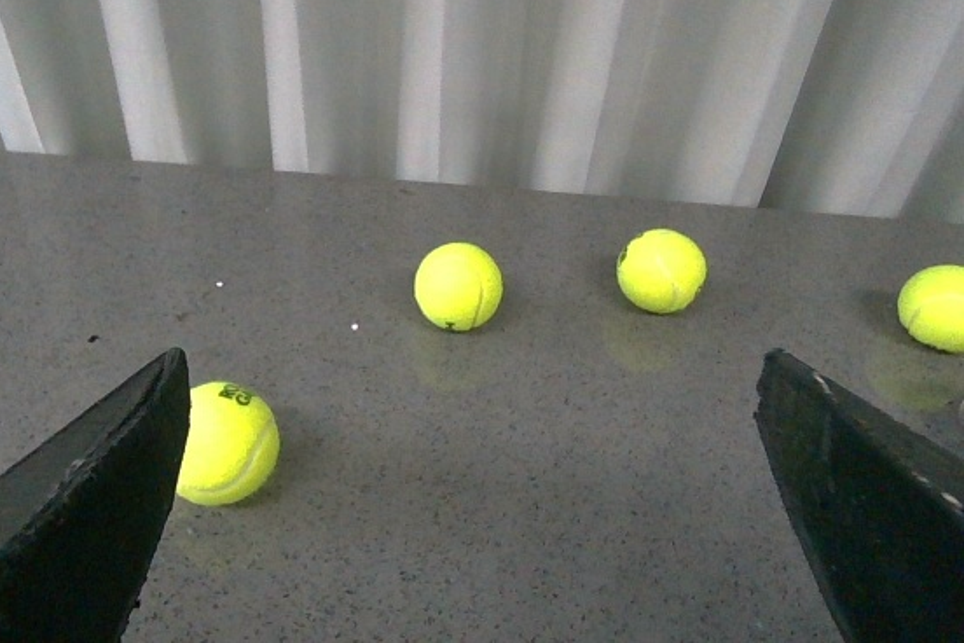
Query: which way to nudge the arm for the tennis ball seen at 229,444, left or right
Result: left
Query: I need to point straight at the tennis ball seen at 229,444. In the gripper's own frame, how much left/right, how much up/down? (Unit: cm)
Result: 10.1 to the left, 21.0 down
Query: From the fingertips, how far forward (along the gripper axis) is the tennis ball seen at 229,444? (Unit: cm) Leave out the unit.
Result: 18.5
